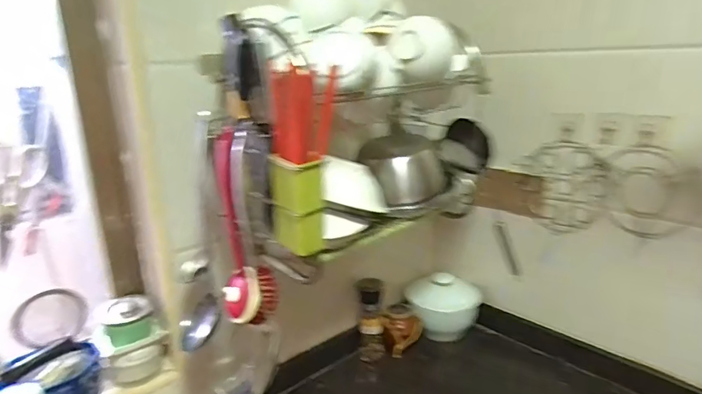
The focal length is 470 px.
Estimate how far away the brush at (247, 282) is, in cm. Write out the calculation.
Edge pixels: (232, 127), (250, 323)
Actual span across the line of sight ≈ 26.9 cm
Span in pixels = √((250 - 232)² + (323 - 127)²) = 197 px
Depth = focal length · actual span / span in pixels = 470 · 26.9 / 197 = 64.2 cm
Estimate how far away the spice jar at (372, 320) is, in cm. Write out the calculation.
Edge pixels: (369, 278), (371, 362)
Actual span across the line of sight ≈ 18.8 cm
Span in pixels = √((371 - 369)² + (362 - 278)²) = 84 px
Depth = focal length · actual span / span in pixels = 470 · 18.8 / 84 = 105.2 cm
